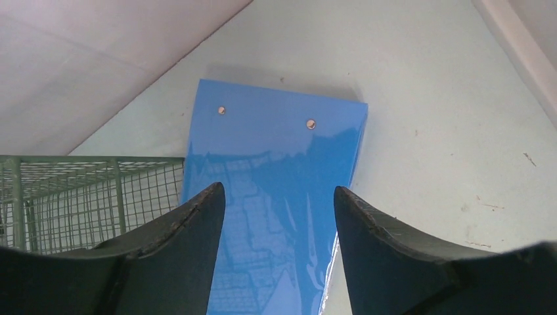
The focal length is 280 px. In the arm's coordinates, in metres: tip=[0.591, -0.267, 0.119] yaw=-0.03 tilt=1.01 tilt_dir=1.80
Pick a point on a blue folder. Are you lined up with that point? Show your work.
Blue folder: pixel (273, 144)
Where the gripper would land, going straight down: (318, 187)
Error right in the picture ≈ -0.037 m
Error up in the picture ≈ 0.036 m
Picture right, in the arm's axes = (cos(yaw), sin(yaw)) = (cos(-0.03), sin(-0.03)) = (1.000, -0.030)
Picture up, in the arm's axes = (-sin(yaw), cos(yaw)) = (0.030, 1.000)
Move = error right × picture right + error up × picture up = -0.037 × (1.000, -0.030) + 0.036 × (0.030, 1.000) = (-0.036, 0.037) m
New position = tip + move = (0.591, -0.267) + (-0.036, 0.037) = (0.555, -0.230) m
Distance to move = √((-0.036)² + 0.037²) = 0.052 m
Lined up (within 0.02 m)? 0.052 ≥ 0.02, so no
